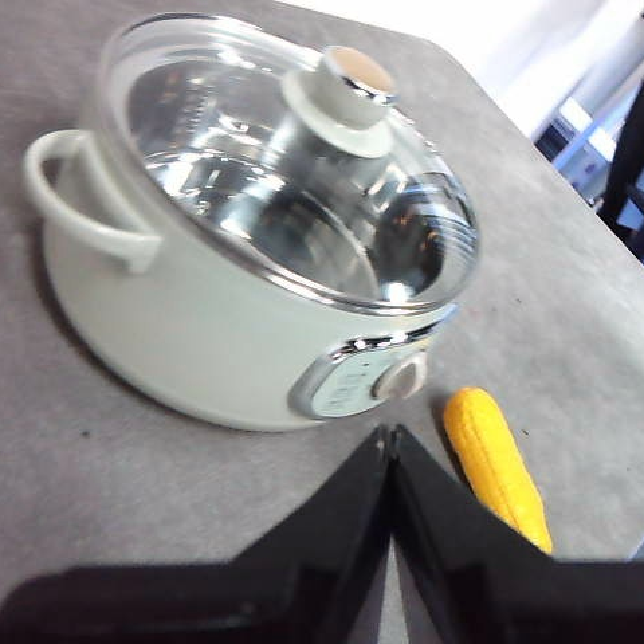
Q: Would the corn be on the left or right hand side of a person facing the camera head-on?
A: left
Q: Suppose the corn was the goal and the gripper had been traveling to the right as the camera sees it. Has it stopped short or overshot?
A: stopped short
